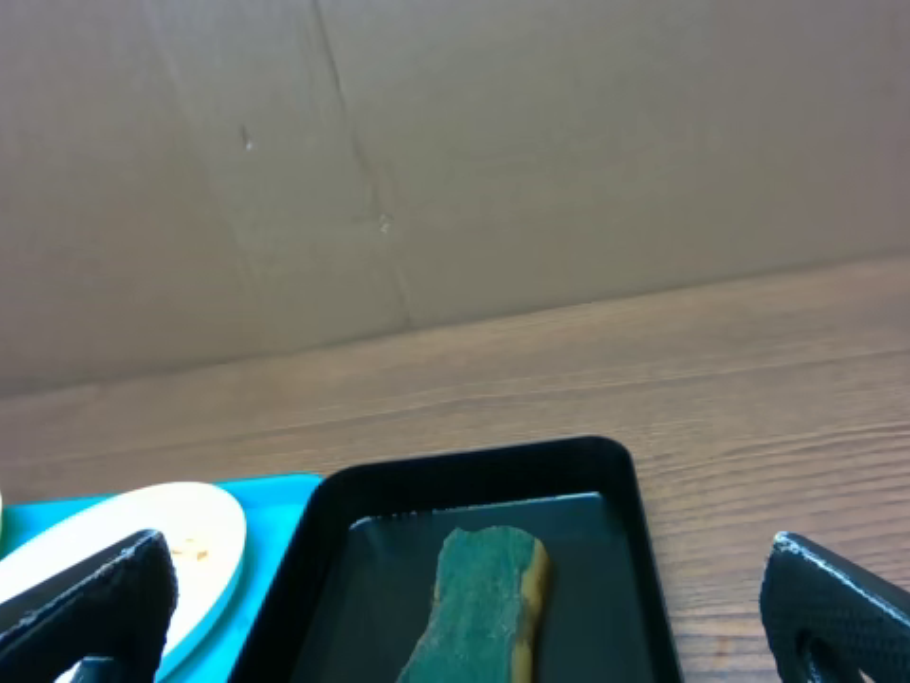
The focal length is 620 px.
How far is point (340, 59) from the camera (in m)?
0.541
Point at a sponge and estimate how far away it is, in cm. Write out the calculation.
Position in the image: (493, 562)
Opposite edges: (434, 601), (539, 618)
Size in the image = √((539 − 434)² + (618 − 601)²) = 106 px
Real size ≈ 4.9 cm
Distance from the camera = focal length × real size / size in the image = 620 × 4.9 / 106 = 28.7 cm
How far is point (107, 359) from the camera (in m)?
0.722
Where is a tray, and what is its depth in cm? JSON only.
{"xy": [342, 619], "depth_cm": 32.3}
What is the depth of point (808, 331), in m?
0.483
